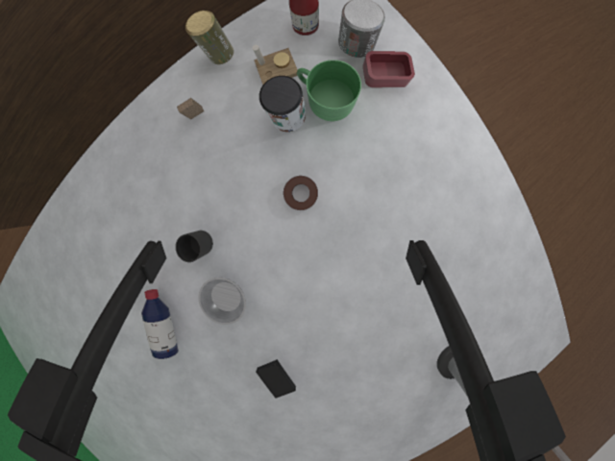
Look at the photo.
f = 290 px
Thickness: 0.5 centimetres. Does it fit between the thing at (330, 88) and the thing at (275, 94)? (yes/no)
Yes
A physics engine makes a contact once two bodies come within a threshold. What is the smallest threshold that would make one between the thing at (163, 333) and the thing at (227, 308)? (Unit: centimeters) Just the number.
8.0
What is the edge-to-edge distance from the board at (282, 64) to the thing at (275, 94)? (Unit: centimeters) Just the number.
4.0
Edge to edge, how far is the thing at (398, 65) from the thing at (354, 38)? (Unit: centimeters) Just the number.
0.9
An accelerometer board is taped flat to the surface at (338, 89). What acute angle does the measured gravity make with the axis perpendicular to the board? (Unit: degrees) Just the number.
0
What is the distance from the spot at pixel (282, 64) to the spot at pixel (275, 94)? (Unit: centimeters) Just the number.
13.4
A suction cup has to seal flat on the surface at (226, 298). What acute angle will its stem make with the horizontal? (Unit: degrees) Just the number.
90
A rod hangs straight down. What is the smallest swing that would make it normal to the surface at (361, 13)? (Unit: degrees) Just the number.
0
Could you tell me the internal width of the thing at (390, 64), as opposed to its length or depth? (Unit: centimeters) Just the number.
4.7
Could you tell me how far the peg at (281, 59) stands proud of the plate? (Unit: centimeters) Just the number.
1.2
